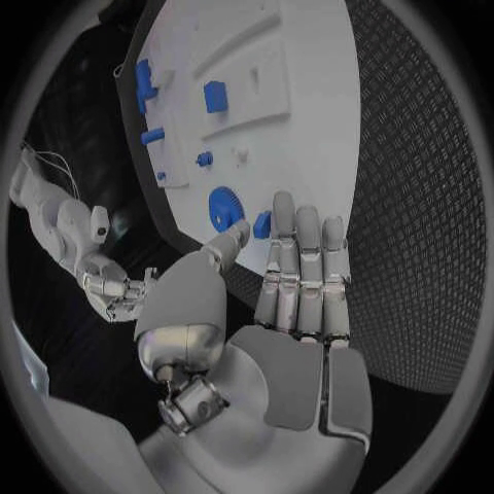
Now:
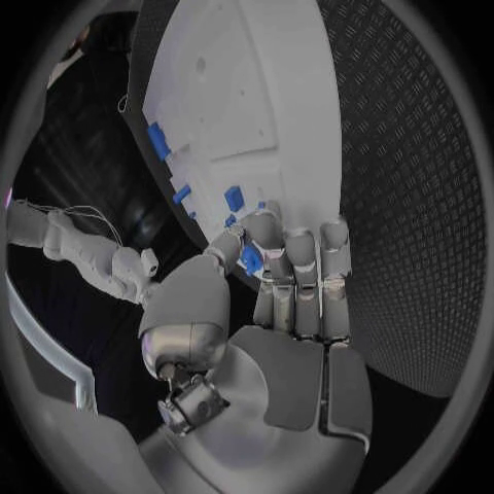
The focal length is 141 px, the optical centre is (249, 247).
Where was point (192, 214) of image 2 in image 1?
[161, 175]
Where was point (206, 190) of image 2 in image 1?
[181, 127]
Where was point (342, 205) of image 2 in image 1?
[360, 80]
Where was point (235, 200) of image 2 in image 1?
[216, 95]
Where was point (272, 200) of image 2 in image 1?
[268, 82]
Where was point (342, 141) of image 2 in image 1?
[350, 16]
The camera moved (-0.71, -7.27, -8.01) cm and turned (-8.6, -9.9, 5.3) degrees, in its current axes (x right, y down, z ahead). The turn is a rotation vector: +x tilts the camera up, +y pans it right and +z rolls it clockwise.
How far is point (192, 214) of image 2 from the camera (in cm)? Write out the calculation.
Match in image 1: (161, 175)
Lens distortion: too large to triangulate
Depth ≈ 32.3 cm
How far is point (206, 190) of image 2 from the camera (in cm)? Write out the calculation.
Match in image 1: (181, 127)
Lens distortion: too large to triangulate
Depth ≈ 23.4 cm
